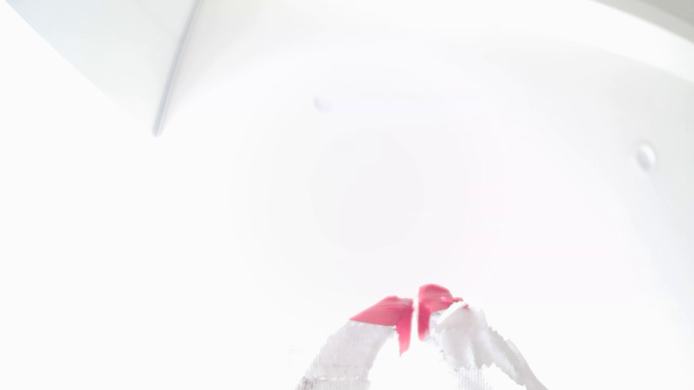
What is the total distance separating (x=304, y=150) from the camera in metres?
0.251

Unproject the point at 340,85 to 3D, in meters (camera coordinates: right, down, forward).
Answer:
(-0.004, -0.058, 0.255)

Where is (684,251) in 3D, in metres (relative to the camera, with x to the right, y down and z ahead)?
(0.211, 0.035, 0.236)

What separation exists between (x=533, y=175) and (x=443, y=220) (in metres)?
0.057

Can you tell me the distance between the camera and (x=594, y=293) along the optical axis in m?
0.236

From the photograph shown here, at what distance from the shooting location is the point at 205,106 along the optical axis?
254 mm

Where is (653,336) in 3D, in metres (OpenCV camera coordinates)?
(0.184, 0.086, 0.229)

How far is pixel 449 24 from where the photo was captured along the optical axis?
0.256m

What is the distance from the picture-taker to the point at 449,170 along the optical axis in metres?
0.250

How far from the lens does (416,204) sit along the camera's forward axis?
24.7 cm

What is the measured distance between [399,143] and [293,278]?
0.291 feet

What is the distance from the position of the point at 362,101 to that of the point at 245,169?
2.81 inches

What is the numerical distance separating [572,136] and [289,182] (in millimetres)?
160

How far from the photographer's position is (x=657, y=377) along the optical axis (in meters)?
0.224

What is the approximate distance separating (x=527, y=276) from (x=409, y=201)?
0.246 feet

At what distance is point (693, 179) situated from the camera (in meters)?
0.241

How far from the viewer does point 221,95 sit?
255 mm

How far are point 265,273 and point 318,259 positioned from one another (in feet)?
0.094
